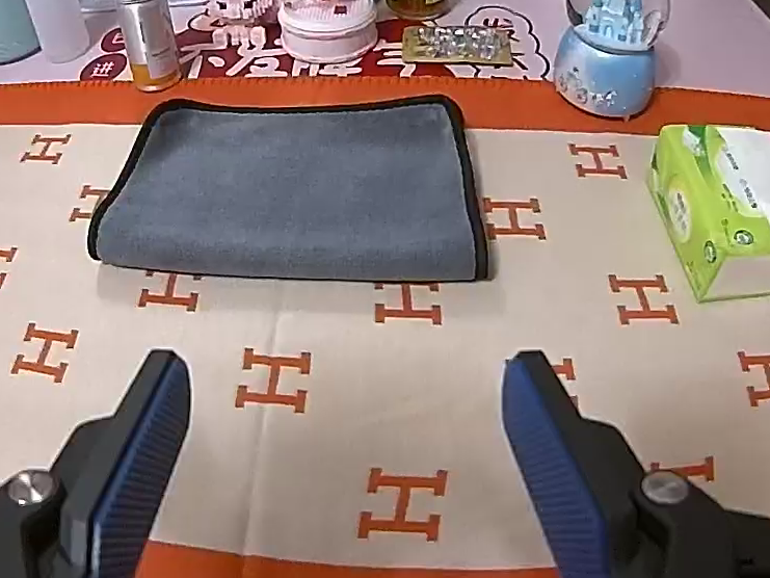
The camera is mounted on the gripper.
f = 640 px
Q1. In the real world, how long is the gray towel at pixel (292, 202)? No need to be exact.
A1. about 0.30 m

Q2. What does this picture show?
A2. A folded gray cloth with black edging lies on a cream and orange covering patterned with the letter H, with a green tissue pack, a snow globe, a can and other small items around it and two gripper fingers in the foreground.

